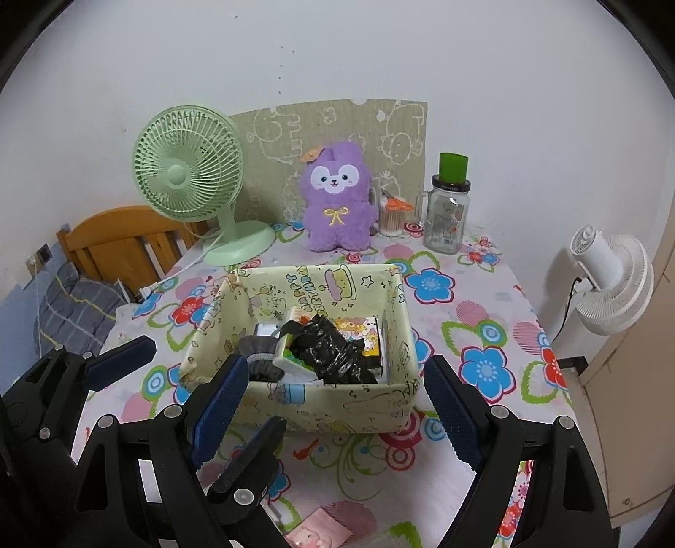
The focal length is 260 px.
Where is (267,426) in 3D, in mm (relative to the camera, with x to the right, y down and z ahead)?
(-29, 59, 97)

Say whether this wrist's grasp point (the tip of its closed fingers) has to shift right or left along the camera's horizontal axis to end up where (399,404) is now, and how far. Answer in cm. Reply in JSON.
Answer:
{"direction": "right", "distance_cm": 4.7}

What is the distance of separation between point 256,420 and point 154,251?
0.734 meters

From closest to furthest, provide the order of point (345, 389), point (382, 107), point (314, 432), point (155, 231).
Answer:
point (345, 389) → point (314, 432) → point (382, 107) → point (155, 231)

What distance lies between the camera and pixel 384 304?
0.300 meters

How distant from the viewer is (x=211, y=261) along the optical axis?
495mm

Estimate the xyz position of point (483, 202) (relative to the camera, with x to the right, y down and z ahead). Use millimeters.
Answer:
(349, -203, 516)

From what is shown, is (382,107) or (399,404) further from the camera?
(382,107)

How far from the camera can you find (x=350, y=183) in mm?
451

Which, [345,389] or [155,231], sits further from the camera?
[155,231]

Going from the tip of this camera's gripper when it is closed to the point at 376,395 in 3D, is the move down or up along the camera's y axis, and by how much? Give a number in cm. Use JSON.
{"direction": "down", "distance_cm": 3.7}

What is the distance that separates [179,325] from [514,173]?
748 mm

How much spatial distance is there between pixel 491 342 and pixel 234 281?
33.6 cm

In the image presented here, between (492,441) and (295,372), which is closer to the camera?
(492,441)

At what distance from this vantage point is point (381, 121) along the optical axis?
1.455 feet

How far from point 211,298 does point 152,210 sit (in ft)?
1.394

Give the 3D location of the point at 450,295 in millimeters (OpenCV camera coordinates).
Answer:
(178, 11, 375)

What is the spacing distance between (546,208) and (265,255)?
0.697 metres

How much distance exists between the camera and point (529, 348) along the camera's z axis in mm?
279

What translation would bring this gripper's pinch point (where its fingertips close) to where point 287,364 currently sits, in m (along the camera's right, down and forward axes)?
(-0.048, 0.039, 0.118)

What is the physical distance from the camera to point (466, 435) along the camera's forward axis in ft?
0.222

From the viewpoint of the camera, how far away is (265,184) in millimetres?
560

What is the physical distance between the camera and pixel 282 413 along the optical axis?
0.196 m

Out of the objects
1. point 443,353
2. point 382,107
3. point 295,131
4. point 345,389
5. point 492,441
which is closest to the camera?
point 492,441

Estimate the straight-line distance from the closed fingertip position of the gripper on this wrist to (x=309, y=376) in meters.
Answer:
0.135

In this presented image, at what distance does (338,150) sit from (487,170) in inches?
13.19

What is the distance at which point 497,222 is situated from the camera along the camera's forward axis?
53.9 centimetres
